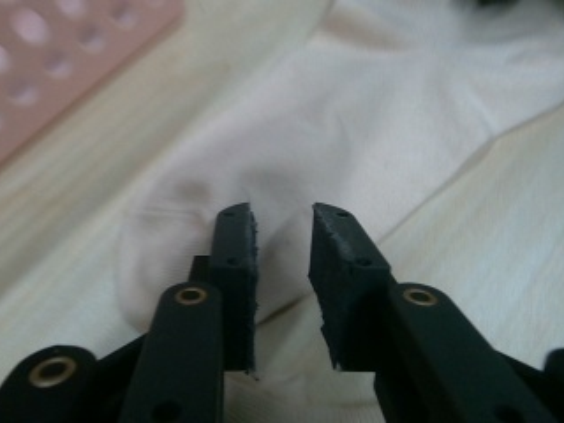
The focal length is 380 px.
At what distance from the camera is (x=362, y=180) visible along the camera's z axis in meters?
0.136

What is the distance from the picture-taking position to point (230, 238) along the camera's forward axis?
0.084 metres

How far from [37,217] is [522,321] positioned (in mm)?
161

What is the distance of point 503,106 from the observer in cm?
14.7

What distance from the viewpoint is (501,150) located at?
141 mm

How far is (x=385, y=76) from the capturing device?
5.97 inches

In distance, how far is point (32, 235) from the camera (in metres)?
0.126

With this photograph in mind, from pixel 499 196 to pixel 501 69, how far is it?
2.12 inches

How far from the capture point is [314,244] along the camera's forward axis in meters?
0.097

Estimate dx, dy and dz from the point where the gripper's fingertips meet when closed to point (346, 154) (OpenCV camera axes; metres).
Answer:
(0.023, -0.028, 0.026)

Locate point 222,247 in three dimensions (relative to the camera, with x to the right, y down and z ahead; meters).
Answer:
(-0.013, 0.008, 0.080)

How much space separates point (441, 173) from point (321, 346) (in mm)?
72

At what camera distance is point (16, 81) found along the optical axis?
0.380ft

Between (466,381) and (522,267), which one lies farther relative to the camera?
(522,267)

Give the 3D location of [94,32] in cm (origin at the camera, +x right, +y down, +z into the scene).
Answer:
(-6.6, -6.3, 12.8)

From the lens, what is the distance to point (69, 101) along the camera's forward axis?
0.451 ft

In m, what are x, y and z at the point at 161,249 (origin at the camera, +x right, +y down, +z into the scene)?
(-0.041, 0.013, 0.126)

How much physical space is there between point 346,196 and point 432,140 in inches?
1.53

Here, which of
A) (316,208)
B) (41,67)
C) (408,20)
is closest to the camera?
(316,208)

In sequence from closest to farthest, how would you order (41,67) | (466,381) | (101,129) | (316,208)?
(466,381) < (316,208) < (41,67) < (101,129)

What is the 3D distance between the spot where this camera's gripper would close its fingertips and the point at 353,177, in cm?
3.9

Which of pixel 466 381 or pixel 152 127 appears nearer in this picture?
pixel 466 381

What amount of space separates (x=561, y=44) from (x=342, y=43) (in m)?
0.084

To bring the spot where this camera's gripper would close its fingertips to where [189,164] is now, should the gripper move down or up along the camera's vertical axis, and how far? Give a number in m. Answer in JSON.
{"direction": "up", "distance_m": 0.024}

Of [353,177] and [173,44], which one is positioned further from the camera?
[173,44]

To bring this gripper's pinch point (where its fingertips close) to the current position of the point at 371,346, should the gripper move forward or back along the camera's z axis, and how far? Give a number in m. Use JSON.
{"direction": "back", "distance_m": 0.035}

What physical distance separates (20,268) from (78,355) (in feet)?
0.281
